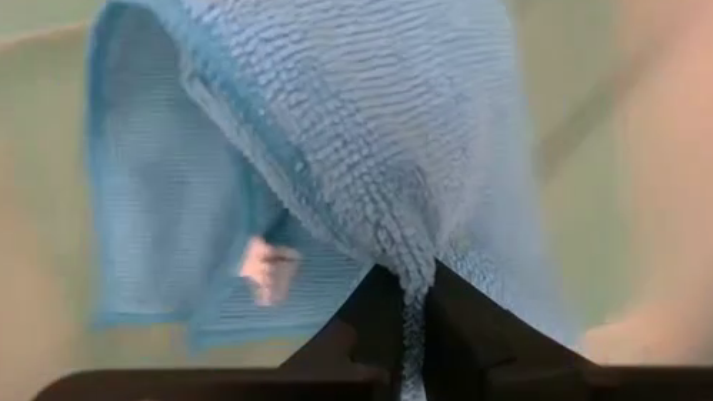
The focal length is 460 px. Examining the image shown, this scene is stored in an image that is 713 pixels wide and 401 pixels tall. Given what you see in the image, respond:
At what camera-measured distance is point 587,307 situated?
0.21m

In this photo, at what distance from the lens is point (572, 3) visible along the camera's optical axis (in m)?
0.17

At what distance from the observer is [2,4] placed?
14.9cm

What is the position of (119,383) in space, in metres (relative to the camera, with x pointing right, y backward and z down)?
(-0.018, -0.035, 0.014)

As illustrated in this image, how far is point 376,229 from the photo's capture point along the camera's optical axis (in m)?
0.09

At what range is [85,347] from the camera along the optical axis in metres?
0.18

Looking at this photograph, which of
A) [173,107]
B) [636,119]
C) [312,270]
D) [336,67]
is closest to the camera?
[336,67]

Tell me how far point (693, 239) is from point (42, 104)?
27.2 centimetres

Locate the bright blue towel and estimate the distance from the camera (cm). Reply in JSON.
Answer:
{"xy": [327, 120], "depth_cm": 9.4}

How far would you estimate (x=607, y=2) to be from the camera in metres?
0.18

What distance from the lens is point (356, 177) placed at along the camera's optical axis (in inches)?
3.67

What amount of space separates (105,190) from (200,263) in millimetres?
41

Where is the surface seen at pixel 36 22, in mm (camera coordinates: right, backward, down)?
(-105, -151, -59)

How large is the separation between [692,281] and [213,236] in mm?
217

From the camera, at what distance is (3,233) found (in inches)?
6.47

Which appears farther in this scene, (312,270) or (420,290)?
(312,270)

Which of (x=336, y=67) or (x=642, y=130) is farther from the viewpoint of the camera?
(x=642, y=130)

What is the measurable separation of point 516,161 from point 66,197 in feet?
0.55
